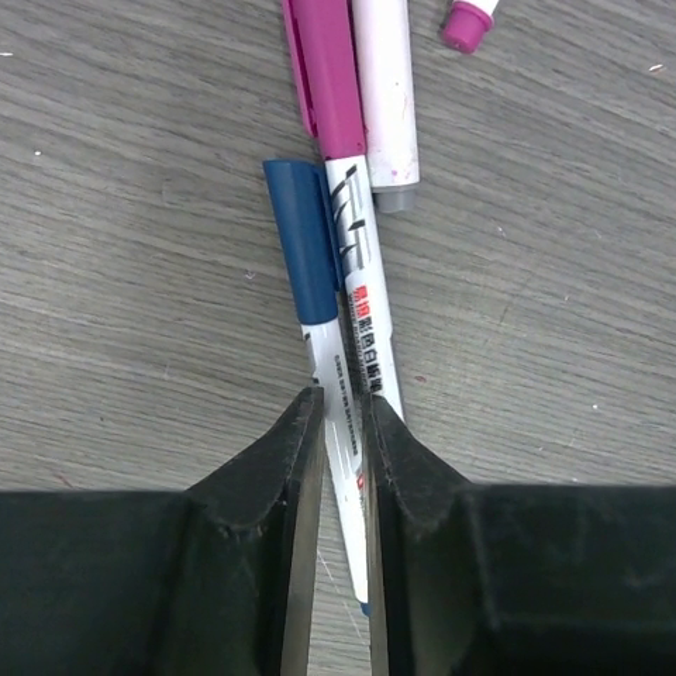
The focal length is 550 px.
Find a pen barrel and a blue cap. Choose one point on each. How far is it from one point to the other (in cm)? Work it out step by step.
Pen barrel: at (390, 116), depth ≈ 13.1 cm
Blue cap: at (296, 182), depth ≈ 13.1 cm
Gap across the image ≈ 2.8 cm
Depth gap = 13.1 − 13.1 = 0.0 cm
Distance = √(gap across the image² + depth gap²) = √(2.8² + 0.0²) = 2.8 cm
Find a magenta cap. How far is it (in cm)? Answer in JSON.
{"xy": [468, 24], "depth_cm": 12.7}
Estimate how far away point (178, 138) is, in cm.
13.5
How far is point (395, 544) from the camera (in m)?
0.06
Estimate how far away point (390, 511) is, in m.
0.07
